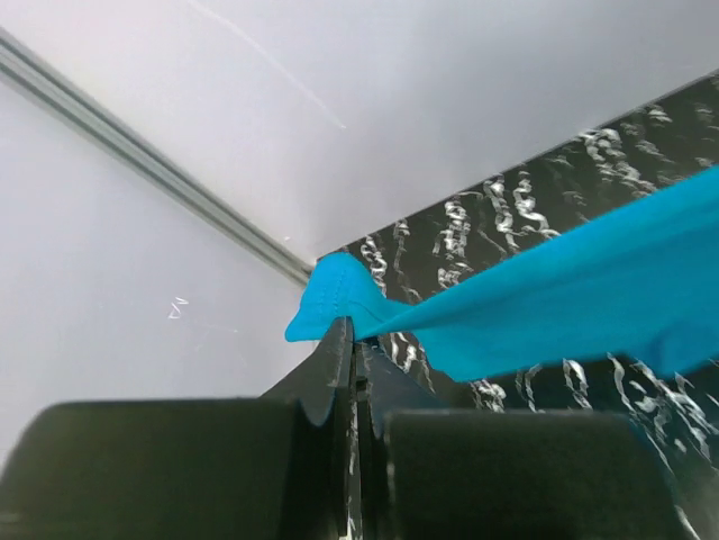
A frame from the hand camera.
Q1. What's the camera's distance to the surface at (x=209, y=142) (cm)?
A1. Looking through the camera, the surface at (x=209, y=142) is about 57.5 centimetres away.

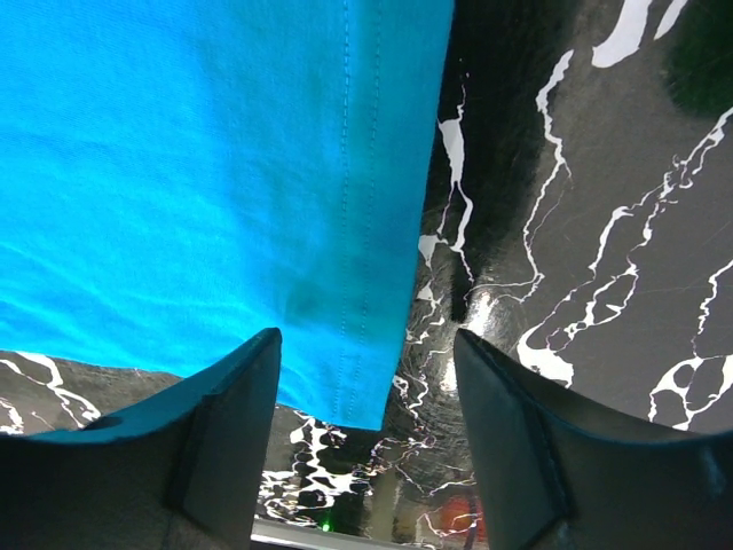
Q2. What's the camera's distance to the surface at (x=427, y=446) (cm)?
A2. Looking through the camera, the surface at (x=427, y=446) is about 21.7 centimetres away.

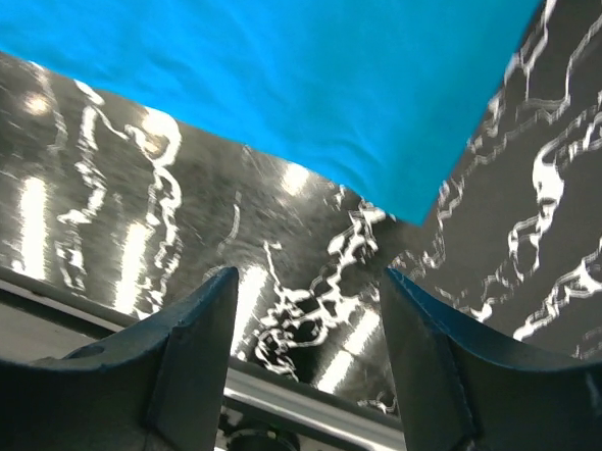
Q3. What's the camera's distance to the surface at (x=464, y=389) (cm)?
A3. Looking through the camera, the surface at (x=464, y=389) is about 6.8 centimetres away.

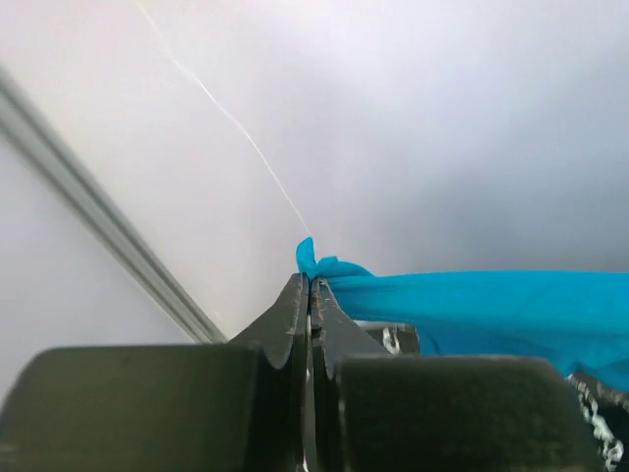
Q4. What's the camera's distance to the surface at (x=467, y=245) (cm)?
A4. Looking through the camera, the surface at (x=467, y=245) is about 50.2 centimetres away.

